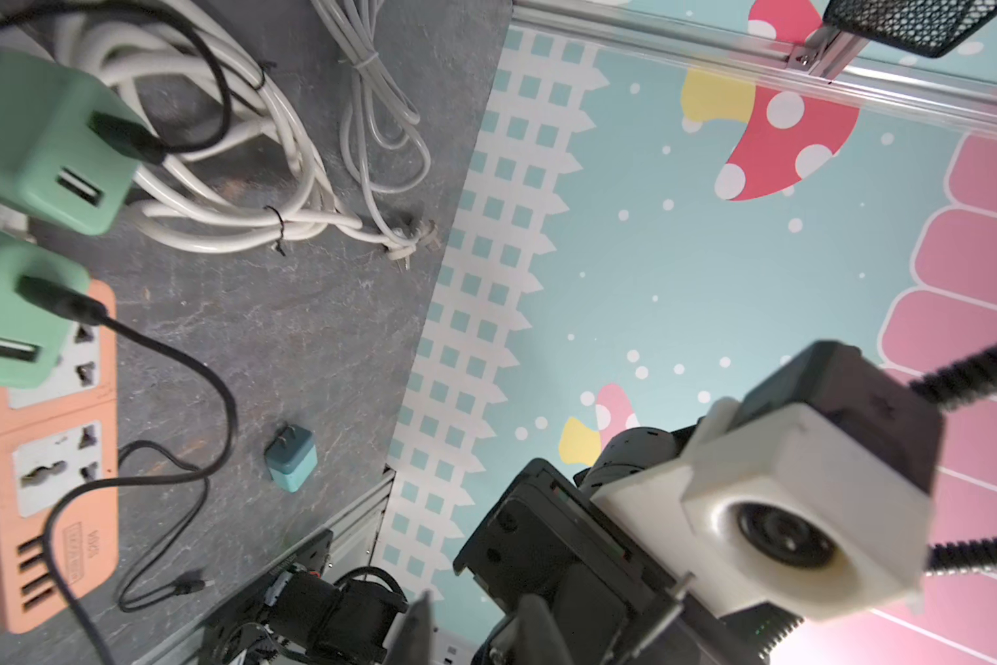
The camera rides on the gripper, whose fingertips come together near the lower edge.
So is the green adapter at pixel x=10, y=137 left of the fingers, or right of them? Left
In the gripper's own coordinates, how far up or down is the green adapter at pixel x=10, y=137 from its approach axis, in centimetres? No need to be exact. 9 centimetres up
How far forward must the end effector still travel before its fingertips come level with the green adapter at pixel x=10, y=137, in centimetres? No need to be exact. Approx. 8 centimetres
